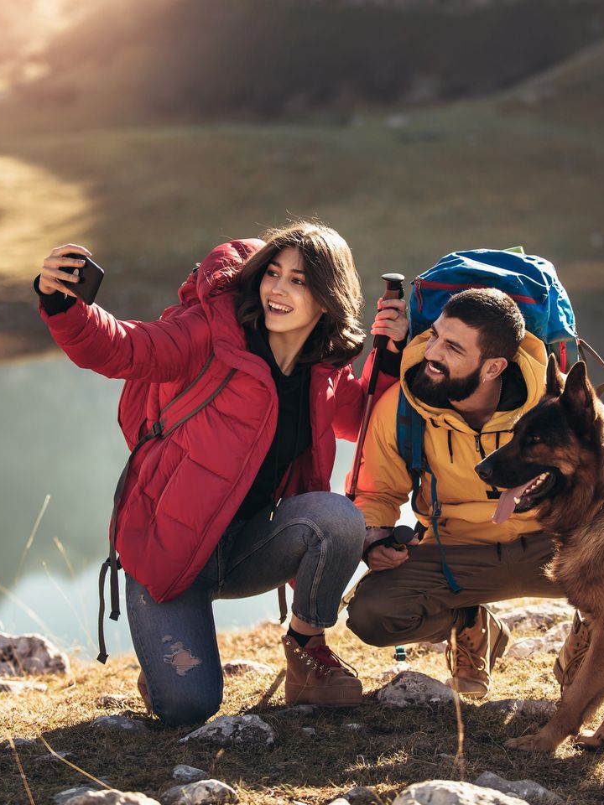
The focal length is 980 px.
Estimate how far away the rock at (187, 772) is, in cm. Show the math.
Edge pixels: (171, 772), (207, 777)
Physical size ≈ 14.8 cm
Apparent size = √((207 - 171)² + (777 - 772)²) = 36 px
Distance from the camera = focal length × physical size / apparent size = 980 × 14.8 / 36 = 402.9 cm
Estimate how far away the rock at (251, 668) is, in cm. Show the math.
Edge pixels: (222, 671), (272, 668)
Physical size ≈ 30.2 cm
Apparent size = √((272 - 222)² + (671 - 668)²) = 50 px
Distance from the camera = focal length × physical size / apparent size = 980 × 30.2 / 50 = 591.9 cm
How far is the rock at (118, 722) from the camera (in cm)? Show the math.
Edge pixels: (91, 722), (146, 727)
Physical size ≈ 26.5 cm
Apparent size = √((146 - 91)² + (727 - 722)²) = 55 px
Distance from the camera = focal length × physical size / apparent size = 980 × 26.5 / 55 = 472.2 cm
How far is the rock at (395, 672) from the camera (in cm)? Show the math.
Edge pixels: (380, 679), (408, 663)
Physical size ≈ 18.9 cm
Apparent size = √((408 - 380)² + (679 - 663)²) = 32 px
Distance from the camera = focal length × physical size / apparent size = 980 × 18.9 / 32 = 578.8 cm
